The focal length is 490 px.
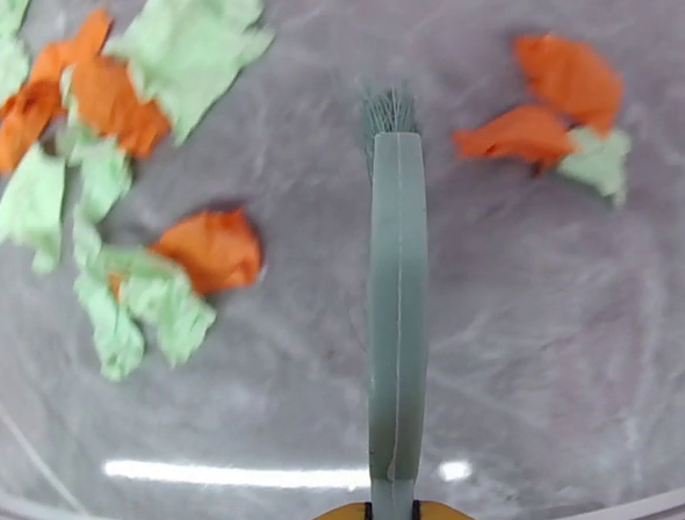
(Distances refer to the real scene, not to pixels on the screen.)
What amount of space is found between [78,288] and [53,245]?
38 millimetres

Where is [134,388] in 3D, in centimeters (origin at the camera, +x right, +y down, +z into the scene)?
(-13.4, 7.9, 28.4)

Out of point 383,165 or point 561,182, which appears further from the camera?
point 561,182

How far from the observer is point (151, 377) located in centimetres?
28.3

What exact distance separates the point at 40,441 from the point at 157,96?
0.256 metres

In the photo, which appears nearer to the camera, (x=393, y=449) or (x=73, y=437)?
(x=393, y=449)

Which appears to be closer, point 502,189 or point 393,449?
point 393,449

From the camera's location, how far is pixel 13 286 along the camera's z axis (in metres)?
0.291

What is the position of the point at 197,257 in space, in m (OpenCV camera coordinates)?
(-0.084, -0.002, 0.277)

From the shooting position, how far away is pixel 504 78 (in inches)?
11.01

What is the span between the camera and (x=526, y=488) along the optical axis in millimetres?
269

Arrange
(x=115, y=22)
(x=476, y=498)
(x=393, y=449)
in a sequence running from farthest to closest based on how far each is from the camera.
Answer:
(x=115, y=22), (x=476, y=498), (x=393, y=449)

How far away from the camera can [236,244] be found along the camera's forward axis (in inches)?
10.60

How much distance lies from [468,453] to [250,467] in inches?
5.25

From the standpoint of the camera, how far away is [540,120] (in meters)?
0.265

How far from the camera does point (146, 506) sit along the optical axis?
281mm

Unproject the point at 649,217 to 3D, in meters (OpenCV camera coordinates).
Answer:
(0.198, -0.030, 0.272)

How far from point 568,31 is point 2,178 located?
420mm

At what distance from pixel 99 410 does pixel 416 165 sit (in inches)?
11.32

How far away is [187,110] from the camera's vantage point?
28.4 centimetres

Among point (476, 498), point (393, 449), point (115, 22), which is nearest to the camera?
point (393, 449)

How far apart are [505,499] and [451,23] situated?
1.002 feet

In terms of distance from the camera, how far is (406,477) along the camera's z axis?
80 millimetres
